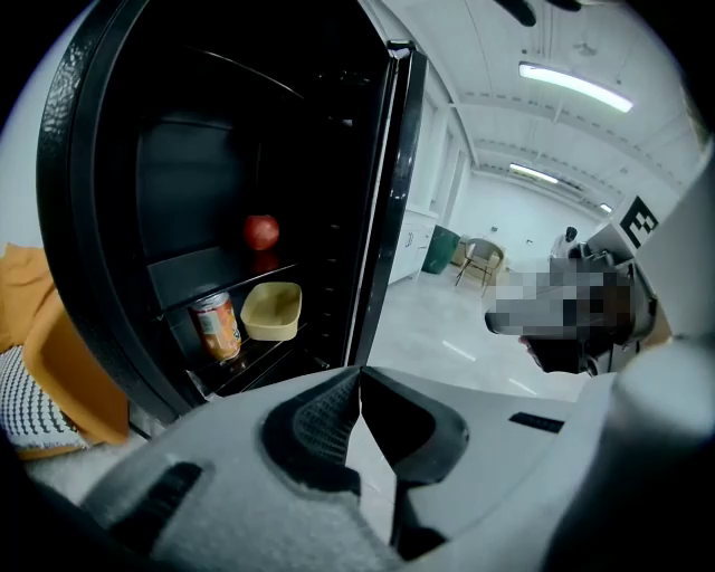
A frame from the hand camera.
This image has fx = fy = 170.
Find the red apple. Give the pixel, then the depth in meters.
x=263, y=231, 0.30 meters
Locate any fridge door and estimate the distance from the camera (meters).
x=385, y=202, 0.27 meters
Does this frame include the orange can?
yes
